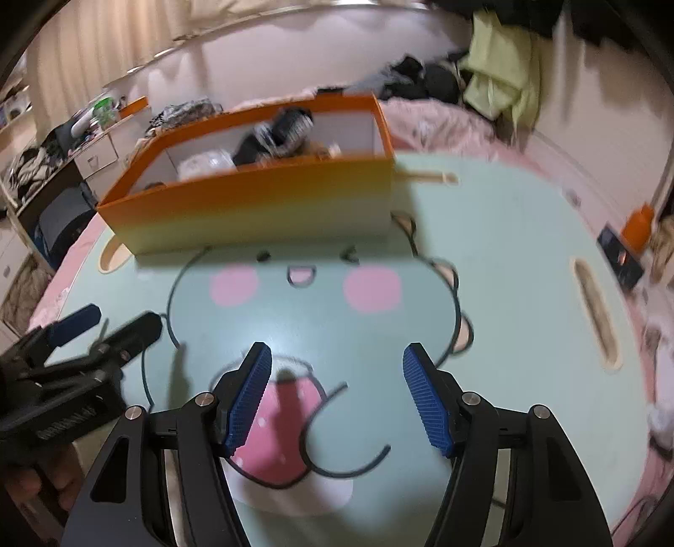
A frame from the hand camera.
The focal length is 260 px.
Roughly how much farther back than pixel (410, 438) is pixel (174, 315)? -> 4.7 centimeters.
Say the depth of pixel (371, 311). -> 14.9 centimeters.
Tell me the distance from the viewpoint to pixel (355, 111). -> 19.9 centimeters.
Along the viewing direction, how far away is pixel (509, 223)? -> 18.1 centimeters.
Say the depth of pixel (508, 189). -> 20.6 centimeters.
Determine whether pixel (407, 162) is located at a distance greater than 50 centimeters from the camera. (Y/N) -> N.
